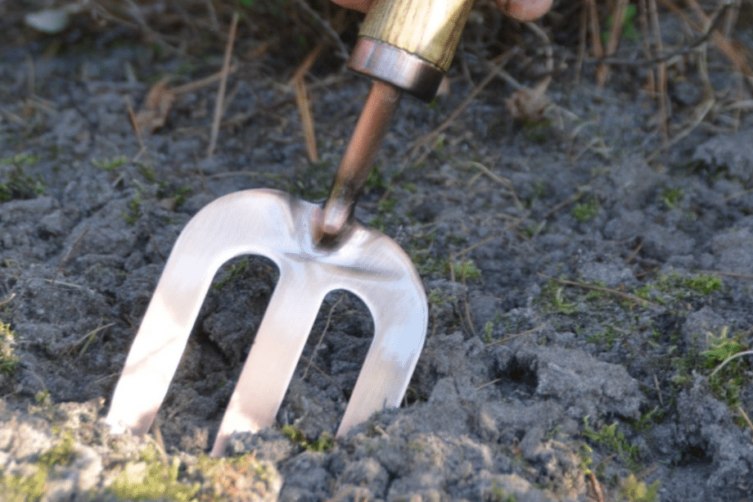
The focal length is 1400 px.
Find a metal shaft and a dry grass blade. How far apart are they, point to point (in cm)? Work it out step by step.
Metal shaft: at (358, 160), depth ~ 43.9 cm
Dry grass blade: at (223, 85), depth ~ 57.5 cm
Gap in the image plane ~ 6.0 cm
Depth gap = 57.5 - 43.9 = 13.6 cm
Straight-line distance = sqrt(gap in the image plane**2 + depth gap**2) = sqrt(6.0**2 + 13.6**2) = 14.9 cm
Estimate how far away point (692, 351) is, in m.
0.427
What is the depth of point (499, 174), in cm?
53.4
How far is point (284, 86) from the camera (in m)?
0.573
